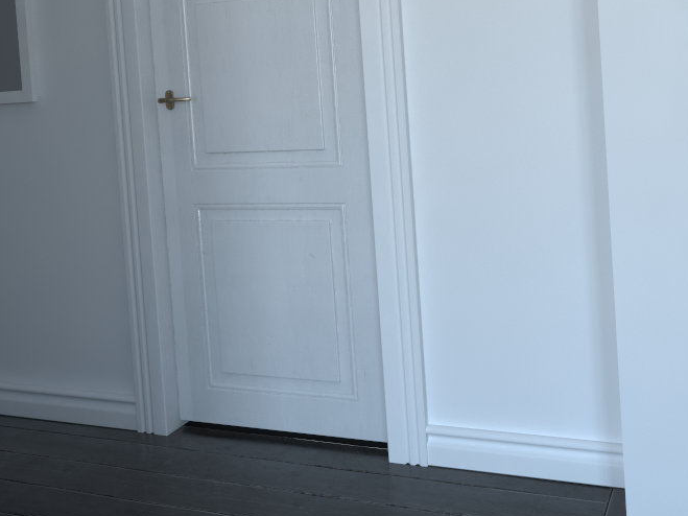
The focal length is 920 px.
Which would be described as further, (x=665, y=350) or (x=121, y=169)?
(x=121, y=169)

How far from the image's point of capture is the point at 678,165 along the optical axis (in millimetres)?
2219

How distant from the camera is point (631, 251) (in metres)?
2.31

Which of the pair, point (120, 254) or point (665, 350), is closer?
point (665, 350)

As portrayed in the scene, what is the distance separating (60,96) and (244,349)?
1085 mm

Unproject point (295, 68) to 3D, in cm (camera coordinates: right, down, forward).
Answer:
(-15, -59, 284)

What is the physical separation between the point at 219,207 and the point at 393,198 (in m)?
0.65

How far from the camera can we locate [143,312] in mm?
3165

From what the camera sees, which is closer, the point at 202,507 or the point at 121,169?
the point at 202,507

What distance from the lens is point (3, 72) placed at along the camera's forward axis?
127 inches

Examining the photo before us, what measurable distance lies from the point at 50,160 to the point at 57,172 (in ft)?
0.18

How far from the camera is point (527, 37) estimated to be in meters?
2.48

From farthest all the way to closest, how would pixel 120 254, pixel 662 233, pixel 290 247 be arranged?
pixel 120 254, pixel 290 247, pixel 662 233

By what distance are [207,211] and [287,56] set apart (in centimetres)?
60

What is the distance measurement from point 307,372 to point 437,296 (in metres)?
0.55

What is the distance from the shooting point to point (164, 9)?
298 cm

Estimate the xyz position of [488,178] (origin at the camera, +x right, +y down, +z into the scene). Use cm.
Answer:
(41, -23, 262)

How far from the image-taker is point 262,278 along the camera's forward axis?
3.04 metres

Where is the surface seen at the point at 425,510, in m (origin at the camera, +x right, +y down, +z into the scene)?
(0.22, 0.66, 2.59)

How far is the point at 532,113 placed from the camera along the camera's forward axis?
2.52 metres

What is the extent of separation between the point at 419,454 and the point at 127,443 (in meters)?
0.99

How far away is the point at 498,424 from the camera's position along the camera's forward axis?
2.76 m

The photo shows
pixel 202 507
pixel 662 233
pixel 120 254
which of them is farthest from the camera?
pixel 120 254
